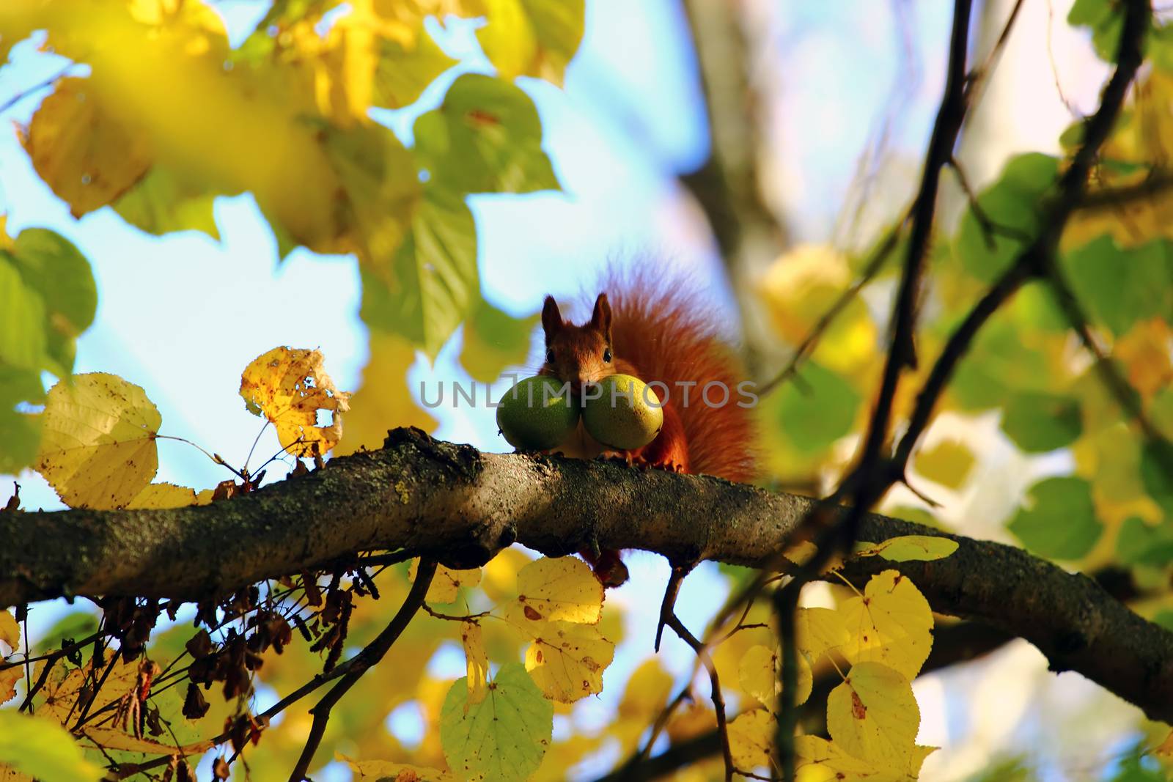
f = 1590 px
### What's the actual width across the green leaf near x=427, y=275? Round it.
roughly 0.06 m

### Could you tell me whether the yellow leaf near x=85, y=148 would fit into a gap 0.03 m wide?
no

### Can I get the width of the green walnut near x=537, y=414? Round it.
roughly 0.04 m

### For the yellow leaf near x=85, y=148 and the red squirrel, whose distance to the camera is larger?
the red squirrel

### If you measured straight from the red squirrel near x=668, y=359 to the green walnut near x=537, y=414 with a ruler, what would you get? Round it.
roughly 0.19 m

